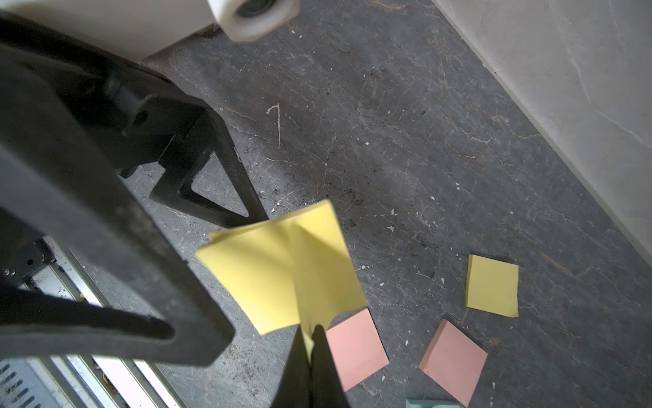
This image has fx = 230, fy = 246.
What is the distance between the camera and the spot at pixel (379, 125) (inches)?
Looks like 15.0 inches.
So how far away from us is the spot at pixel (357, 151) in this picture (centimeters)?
36.7 centimeters or so.
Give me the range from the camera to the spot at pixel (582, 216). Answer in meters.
0.426 meters, roughly.
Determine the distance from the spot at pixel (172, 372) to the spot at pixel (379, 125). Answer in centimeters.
Around 43.6 centimeters.
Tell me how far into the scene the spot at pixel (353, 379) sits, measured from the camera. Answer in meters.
Maybe 0.314 meters.
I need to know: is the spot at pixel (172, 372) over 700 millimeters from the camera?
no
